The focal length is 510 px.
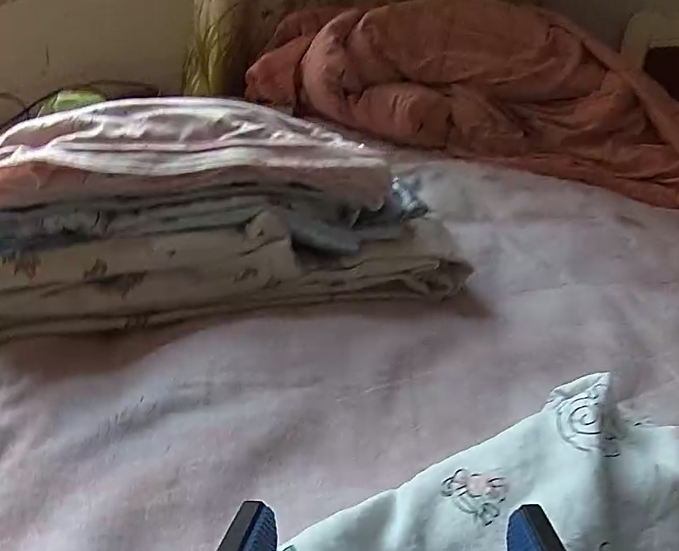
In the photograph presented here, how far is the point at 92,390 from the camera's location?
236 millimetres

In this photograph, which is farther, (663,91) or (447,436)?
(663,91)

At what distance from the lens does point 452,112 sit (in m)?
0.800

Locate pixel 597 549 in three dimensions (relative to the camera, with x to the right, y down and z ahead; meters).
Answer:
(0.086, 0.088, 0.134)

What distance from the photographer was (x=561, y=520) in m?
0.145

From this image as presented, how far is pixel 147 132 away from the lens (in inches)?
12.77

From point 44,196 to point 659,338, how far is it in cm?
45.3

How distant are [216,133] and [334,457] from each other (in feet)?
0.771

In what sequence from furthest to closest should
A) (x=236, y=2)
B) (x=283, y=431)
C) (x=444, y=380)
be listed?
(x=236, y=2)
(x=444, y=380)
(x=283, y=431)

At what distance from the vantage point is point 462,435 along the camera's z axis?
0.232 meters

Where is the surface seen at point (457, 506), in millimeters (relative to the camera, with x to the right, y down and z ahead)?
(41, 79, 158)

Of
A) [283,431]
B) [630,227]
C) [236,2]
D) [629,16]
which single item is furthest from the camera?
[629,16]

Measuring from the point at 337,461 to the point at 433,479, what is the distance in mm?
53

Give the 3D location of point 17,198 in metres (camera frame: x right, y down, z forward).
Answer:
(-0.200, -0.059, 0.269)

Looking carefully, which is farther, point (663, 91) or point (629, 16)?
point (629, 16)

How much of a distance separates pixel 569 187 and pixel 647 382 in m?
0.464

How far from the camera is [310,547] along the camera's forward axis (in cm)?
13.8

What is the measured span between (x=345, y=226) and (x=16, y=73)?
40.74 inches

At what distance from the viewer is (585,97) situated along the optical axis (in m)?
0.825

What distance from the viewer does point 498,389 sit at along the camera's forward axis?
265 mm

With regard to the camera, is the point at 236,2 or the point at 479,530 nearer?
the point at 479,530

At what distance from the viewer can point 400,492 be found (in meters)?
0.168

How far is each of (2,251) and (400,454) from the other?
0.274 m
